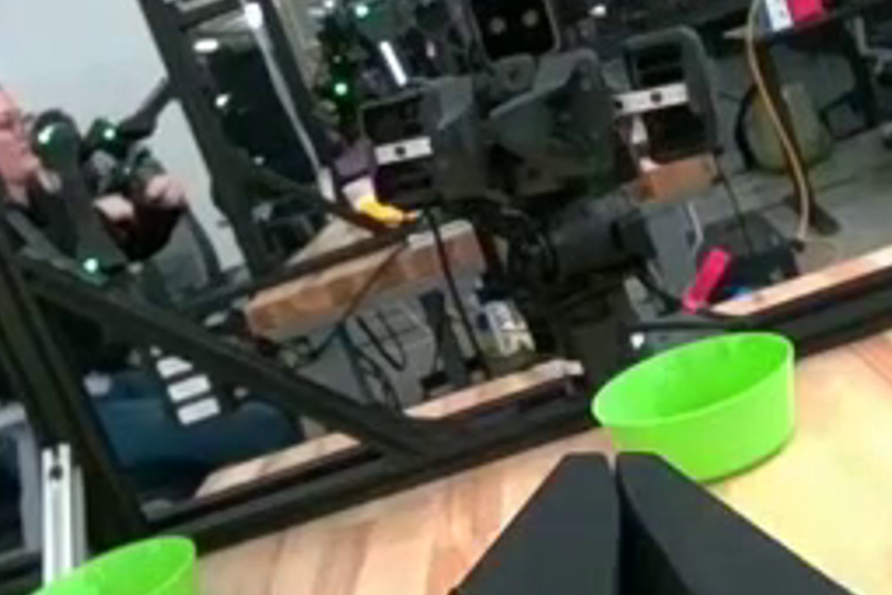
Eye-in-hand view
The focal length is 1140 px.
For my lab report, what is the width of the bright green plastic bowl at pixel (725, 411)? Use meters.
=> Looks like 0.097 m.
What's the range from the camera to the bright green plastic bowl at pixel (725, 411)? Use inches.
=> About 23.5 in from the camera.
